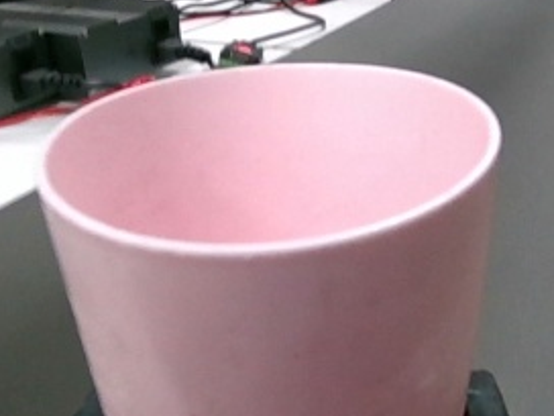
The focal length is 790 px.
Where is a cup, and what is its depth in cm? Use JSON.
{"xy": [286, 349], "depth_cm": 9.4}
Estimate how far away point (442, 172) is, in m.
0.141
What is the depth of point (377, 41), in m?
0.745
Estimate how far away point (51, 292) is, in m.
0.339
